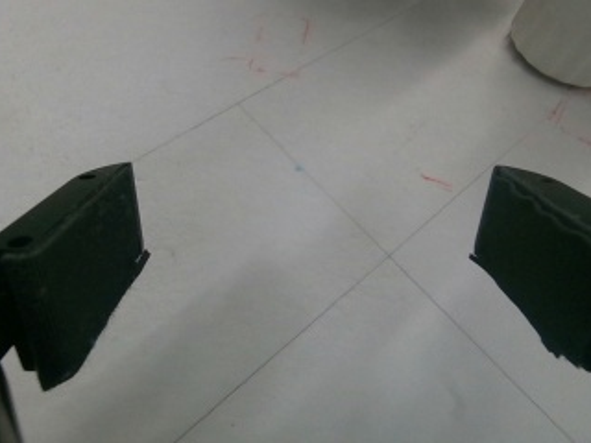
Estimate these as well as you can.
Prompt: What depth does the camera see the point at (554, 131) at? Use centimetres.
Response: It's 18.6 centimetres away.

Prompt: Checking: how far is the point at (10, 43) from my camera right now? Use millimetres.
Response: 178 millimetres, roughly.

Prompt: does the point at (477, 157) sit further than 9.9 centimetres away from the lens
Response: Yes.

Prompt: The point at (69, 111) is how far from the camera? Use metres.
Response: Maybe 0.163 metres.

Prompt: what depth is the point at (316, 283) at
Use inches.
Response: The depth is 5.5 inches.

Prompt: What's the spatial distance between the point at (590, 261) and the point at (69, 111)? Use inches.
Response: The distance is about 7.1 inches.

